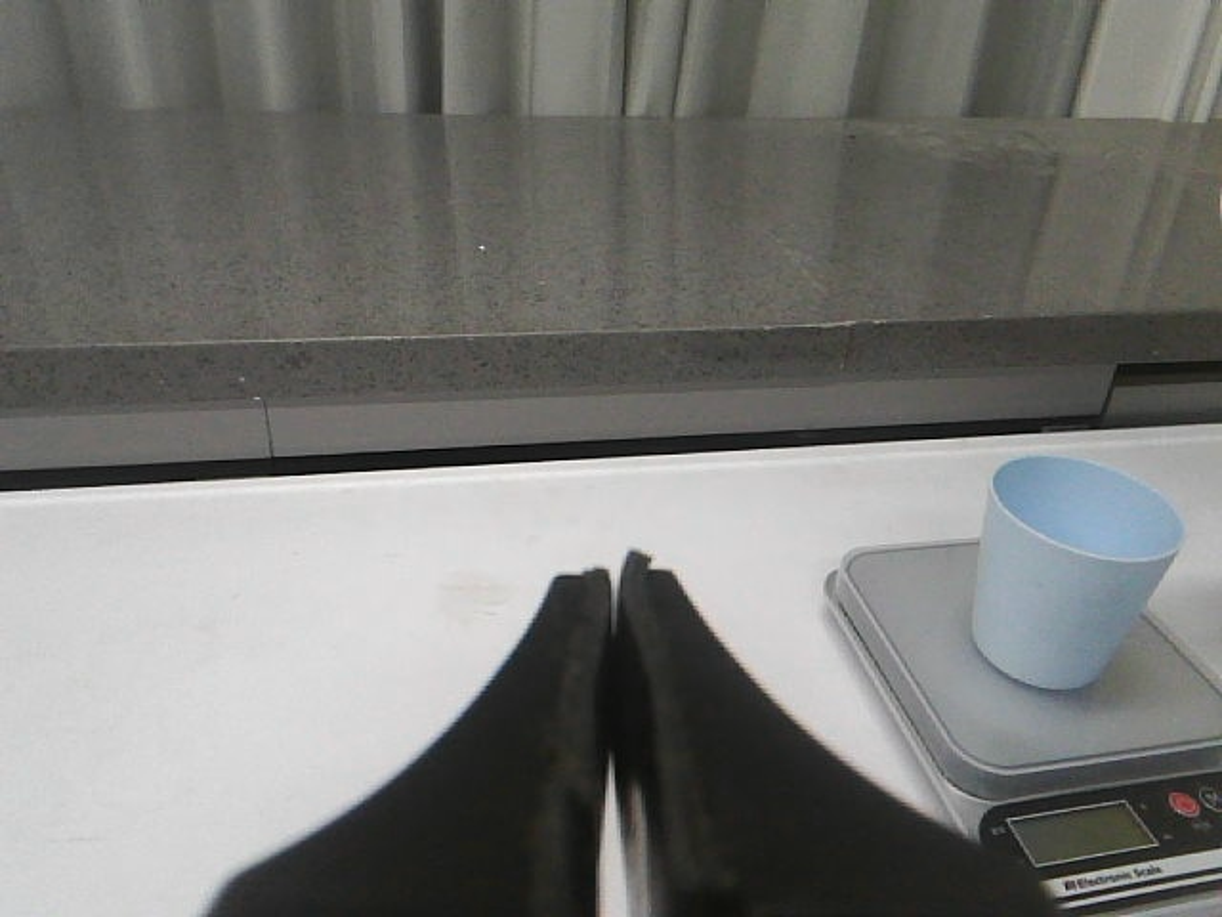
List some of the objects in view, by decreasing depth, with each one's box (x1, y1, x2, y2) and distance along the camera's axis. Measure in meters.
- gray digital scale: [827, 541, 1222, 915], 0.387 m
- light blue cup: [972, 457, 1184, 690], 0.374 m

